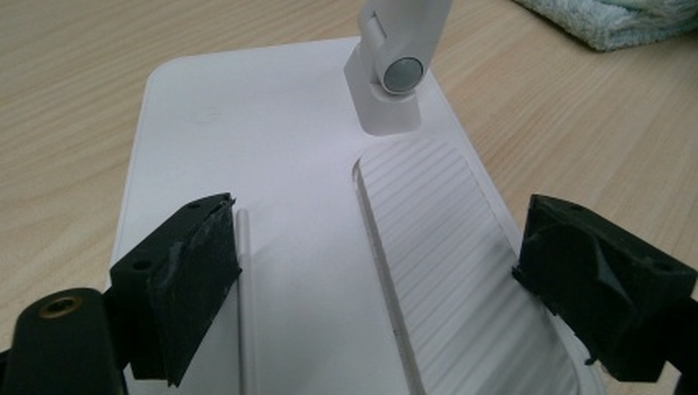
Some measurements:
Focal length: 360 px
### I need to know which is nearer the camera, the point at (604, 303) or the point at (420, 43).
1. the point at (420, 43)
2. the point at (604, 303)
2.

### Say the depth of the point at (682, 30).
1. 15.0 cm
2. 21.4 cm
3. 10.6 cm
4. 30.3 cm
2.

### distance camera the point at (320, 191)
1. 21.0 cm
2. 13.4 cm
2.

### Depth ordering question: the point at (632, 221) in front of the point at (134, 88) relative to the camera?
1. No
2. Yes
2.

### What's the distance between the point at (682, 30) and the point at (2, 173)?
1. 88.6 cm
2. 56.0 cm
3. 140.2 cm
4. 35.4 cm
4.

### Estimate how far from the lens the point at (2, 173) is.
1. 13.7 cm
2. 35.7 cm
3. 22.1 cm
1.

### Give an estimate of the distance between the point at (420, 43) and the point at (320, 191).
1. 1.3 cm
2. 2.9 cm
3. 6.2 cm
3.

